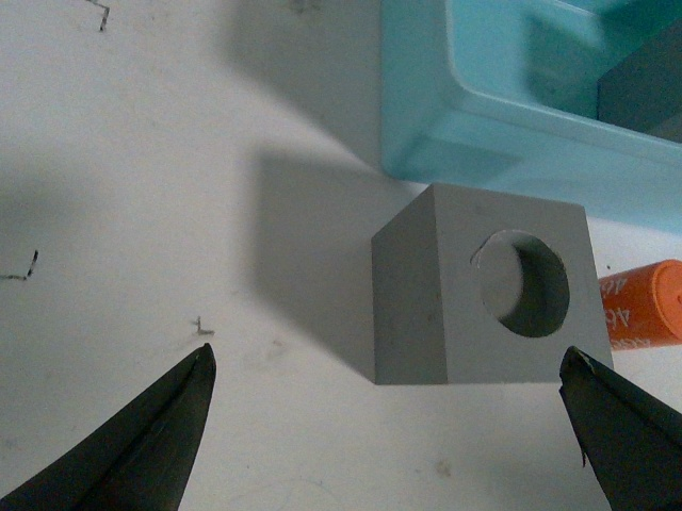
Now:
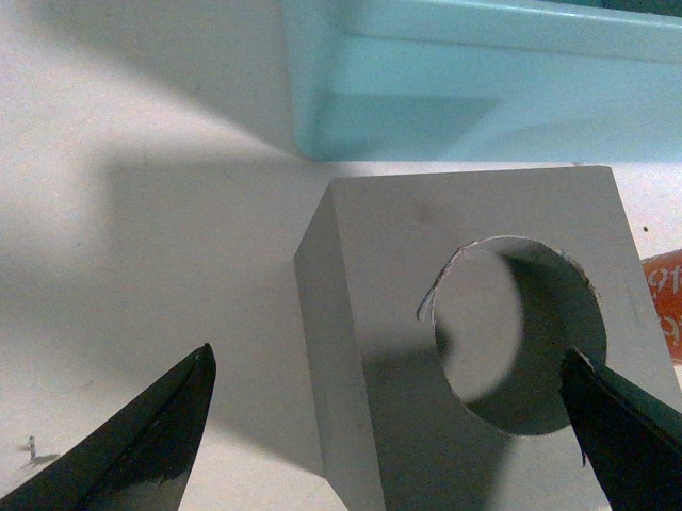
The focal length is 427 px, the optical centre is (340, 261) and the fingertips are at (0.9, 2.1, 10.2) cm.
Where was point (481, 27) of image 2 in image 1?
[526, 117]
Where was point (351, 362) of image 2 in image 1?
[428, 280]
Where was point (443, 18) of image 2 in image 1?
[506, 109]
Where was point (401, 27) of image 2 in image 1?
[482, 109]
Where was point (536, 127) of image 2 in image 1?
[540, 179]
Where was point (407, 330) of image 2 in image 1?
[464, 266]
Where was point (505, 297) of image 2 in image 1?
[515, 269]
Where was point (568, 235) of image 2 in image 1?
[555, 238]
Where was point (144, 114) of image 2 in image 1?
[285, 127]
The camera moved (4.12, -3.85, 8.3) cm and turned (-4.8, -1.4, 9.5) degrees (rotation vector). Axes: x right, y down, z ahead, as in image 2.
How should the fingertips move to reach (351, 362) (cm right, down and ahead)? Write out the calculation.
In image 1: (428, 280)
Lens distortion: small
Corrected for the turn = (428, 280) rotated by (4.8, 1.4, -9.5) degrees = (438, 229)
Parallax in y = 229 - 362 = -133 px
Pixels from centre = 229 - 261 = -32 px
Depth = (focal length × move down - pixels from centre × move ahead) / parallax = (427 × (-3.85) - (-32) × 8.3) / (-133) = (-1643.95 - (-265.6)) / (-133) = -1378.35 / (-133) = 10.4 cm
Right of the camera = (x - centre x) × depth / focal length = (351 - 340) × 10.4 / 427 = 0.3 cm
Down from the camera = (y - centre y) × depth / focal length = (362 - 261) × 10.4 / 427 = 2.5 cm
Offset = (right, down, depth) - fingertips = (0.3, 2.5, 10.4) - (0.9, 2.1, 10.2) = (-0.6, 0.4, 0.2) cm
Is that point where the fingertips would close? yes
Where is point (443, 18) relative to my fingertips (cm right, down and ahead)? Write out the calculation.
In image 1: (506, 109)
Lens distortion: small
Corrected for the turn = (506, 109) rotated by (4.8, 1.4, -9.5) degrees = (493, 38)
Parallax in x = 493 - 443 = 50 px
Pixels from centre = 493 - 340 = 153 px
Depth = (focal length × move right - pixels from centre × move ahead) / parallax = (427 × 4.12 - 153 × 8.3) / 50 = (1759.24 - 1269.9) / 50 = 489.34 / 50 = 9.8 cm
Right of the camera = (x - centre x) × depth / focal length = (443 - 340) × 9.8 / 427 = 2.4 cm
Down from the camera = (y - centre y) × depth / focal length = (18 - 261) × 9.8 / 427 = -5.6 cm
Offset = (right, down, depth) - fingertips = (2.4, -5.6, 9.8) - (0.9, 2.1, 10.2) = (1.5, -7.7, -0.4) cm
Is that point where the fingertips would close? no
